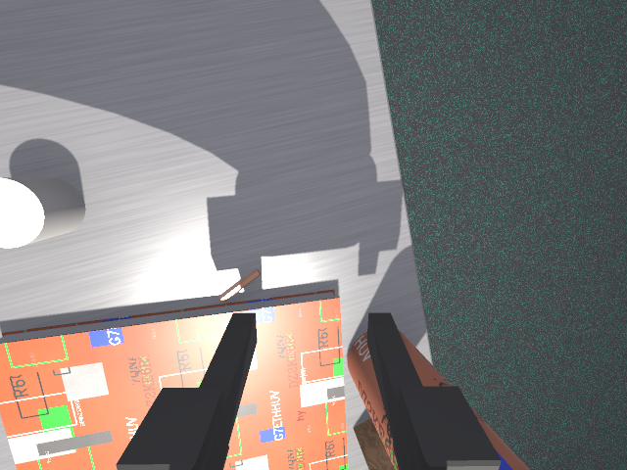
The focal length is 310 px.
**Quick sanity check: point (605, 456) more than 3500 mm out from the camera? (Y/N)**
N

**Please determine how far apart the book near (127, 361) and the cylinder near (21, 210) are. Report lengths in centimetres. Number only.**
11

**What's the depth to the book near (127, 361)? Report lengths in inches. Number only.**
8

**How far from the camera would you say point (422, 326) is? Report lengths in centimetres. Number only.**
25

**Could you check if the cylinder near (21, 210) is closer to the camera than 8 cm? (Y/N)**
N

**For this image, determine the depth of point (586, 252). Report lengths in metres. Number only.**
1.25

